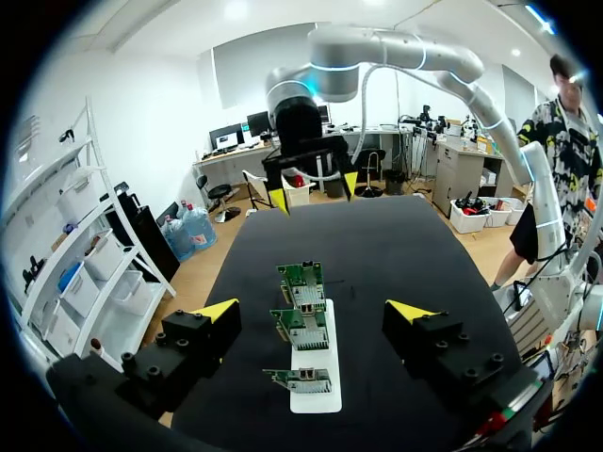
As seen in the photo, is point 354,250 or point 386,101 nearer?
point 354,250

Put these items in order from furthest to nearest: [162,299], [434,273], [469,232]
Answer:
[469,232]
[162,299]
[434,273]

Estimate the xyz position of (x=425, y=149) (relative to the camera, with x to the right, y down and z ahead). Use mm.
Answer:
(1475, -1046, 2096)

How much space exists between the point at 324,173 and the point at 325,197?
324mm

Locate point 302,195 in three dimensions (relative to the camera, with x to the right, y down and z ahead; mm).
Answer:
(-69, -297, 1674)

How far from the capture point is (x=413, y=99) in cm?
213.1

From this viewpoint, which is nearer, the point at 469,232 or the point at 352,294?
the point at 352,294

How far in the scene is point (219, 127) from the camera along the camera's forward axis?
264.7 cm

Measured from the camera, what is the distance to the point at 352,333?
0.323 meters

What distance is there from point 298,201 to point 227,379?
4.917ft

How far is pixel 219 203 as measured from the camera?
273.2 centimetres

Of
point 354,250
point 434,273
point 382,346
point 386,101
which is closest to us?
point 382,346

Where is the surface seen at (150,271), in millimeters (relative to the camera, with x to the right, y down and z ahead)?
(-1326, 342, 1213)

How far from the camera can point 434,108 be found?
83.50 inches

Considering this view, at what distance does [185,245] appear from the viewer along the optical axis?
5.715 feet

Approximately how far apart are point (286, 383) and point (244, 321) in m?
0.215

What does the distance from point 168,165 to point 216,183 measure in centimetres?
108.5

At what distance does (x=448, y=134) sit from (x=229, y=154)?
3.019 metres

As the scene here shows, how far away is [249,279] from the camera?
1.543 ft

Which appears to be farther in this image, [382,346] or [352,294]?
[352,294]

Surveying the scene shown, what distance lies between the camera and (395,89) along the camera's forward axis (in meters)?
2.113

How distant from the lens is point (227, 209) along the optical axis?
2.521 m

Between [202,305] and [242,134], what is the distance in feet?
8.064
